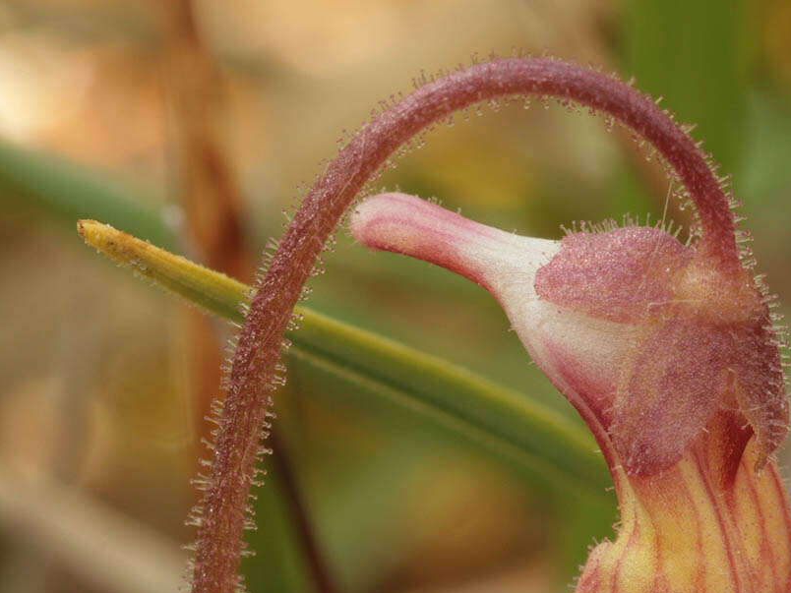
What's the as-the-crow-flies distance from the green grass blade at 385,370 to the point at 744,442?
0.8 cm

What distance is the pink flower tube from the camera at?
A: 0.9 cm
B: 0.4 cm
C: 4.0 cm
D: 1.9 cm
C: 4.0 cm

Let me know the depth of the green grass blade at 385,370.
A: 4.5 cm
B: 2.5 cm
A: 4.5 cm

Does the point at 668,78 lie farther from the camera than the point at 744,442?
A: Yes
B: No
A: Yes

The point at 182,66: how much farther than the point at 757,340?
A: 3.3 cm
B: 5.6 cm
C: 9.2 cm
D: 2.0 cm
D: 2.0 cm

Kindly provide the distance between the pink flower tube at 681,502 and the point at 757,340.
0.3 cm

